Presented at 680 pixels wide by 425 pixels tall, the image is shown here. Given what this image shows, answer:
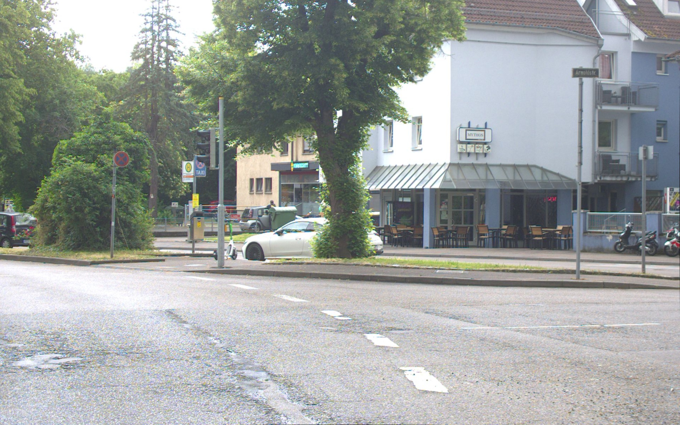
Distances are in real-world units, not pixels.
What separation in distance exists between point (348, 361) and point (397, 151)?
41.6 metres

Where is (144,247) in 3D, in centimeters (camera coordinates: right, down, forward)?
(-588, 119, 3695)

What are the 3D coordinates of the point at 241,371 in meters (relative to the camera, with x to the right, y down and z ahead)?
(-0.86, 1.46, 10.89)

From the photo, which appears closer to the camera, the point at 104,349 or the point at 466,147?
the point at 104,349

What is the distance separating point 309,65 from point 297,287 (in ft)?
25.4

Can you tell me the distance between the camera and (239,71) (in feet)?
98.9

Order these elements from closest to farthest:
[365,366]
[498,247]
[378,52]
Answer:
1. [365,366]
2. [378,52]
3. [498,247]

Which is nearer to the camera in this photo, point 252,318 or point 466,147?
point 252,318

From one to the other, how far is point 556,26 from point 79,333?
37617 mm

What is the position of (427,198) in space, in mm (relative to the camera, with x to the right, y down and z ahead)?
(4063, -449, 54761)

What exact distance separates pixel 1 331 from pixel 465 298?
8.55m

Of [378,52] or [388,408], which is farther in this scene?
[378,52]

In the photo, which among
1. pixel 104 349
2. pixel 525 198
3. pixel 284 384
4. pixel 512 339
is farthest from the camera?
pixel 525 198

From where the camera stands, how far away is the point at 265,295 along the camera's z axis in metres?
20.3

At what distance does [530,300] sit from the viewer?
20.4 metres

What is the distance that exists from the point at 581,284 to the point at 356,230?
8104mm

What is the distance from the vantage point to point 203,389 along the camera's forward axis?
389 inches

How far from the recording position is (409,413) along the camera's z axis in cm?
881

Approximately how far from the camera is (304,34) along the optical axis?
3183 centimetres

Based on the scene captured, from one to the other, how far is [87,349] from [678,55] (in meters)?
43.7

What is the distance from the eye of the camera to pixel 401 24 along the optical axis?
27.4 metres

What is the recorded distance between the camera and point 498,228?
46253 mm

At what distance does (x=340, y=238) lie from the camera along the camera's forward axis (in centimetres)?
3040
